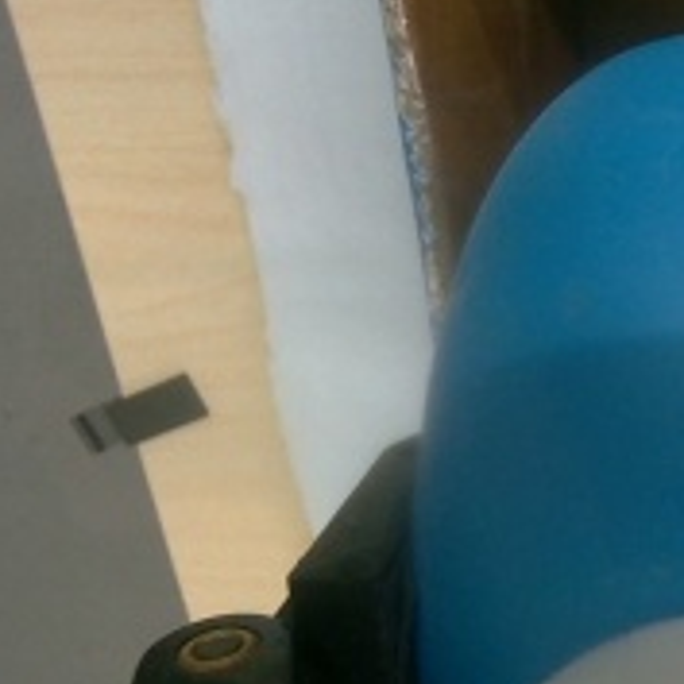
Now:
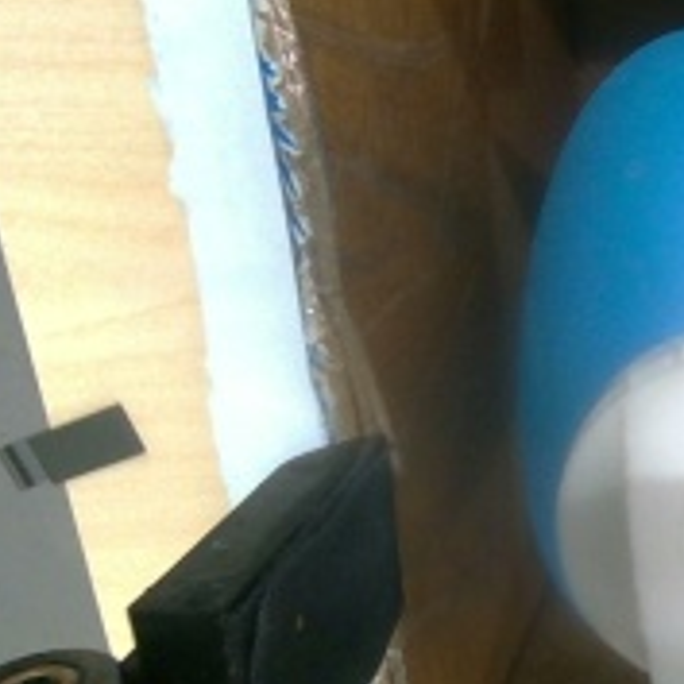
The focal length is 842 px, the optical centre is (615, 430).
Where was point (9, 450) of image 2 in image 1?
[82, 418]
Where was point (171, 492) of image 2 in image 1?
[234, 450]
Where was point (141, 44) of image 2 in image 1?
[199, 57]
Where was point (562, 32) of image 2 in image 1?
[572, 46]
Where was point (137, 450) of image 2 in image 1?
[201, 413]
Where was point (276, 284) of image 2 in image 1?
[326, 263]
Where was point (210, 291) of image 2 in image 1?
[269, 272]
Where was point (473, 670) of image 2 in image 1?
hidden
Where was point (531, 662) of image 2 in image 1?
hidden
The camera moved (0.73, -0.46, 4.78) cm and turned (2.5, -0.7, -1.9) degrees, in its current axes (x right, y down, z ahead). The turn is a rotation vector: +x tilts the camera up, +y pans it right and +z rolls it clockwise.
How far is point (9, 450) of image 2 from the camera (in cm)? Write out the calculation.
Same point in image 1: (82, 418)
Lens distortion: too large to triangulate
Depth ≈ 35.6 cm
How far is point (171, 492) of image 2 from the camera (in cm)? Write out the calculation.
Same point in image 1: (234, 450)
Lens distortion: small
Without the rotation = (234, 450) rotated by (-2.5, 0.7, 1.9) degrees = (245, 474)
Disparity in x = 245 − 171 = 74 px
Pixels from centre = 245 − 615 = -370 px
Depth = (focal length × move right − pixels from centre × move ahead) ÷ disparity = (842 × 0.73 − (-370) × 4.78) ÷ 74 = (614.66 − (-1768.6)) ÷ 74 = 2383.26 ÷ 74 = 32.2 cm
